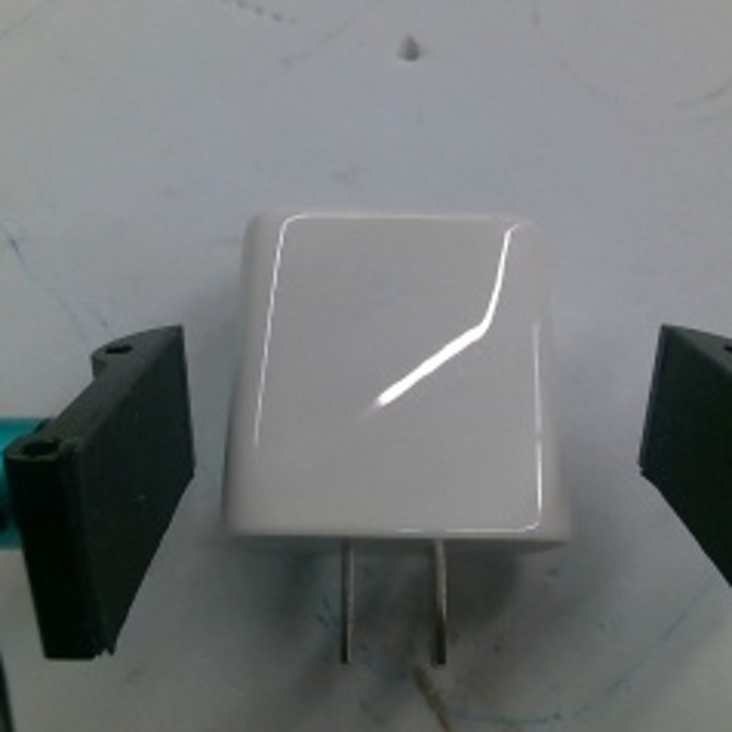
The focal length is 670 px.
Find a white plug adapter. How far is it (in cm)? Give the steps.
Position in the image: (395, 376)
Endpoints: (229, 435), (555, 435)
Span in the image = 555 - 229 = 326 px
Real span ≈ 4.5 cm
Depth = focal length · real span / span in the image = 670 · 4.5 / 326 = 9.2 cm
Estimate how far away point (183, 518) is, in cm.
10.8
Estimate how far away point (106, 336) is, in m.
0.12
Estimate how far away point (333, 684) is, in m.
0.10
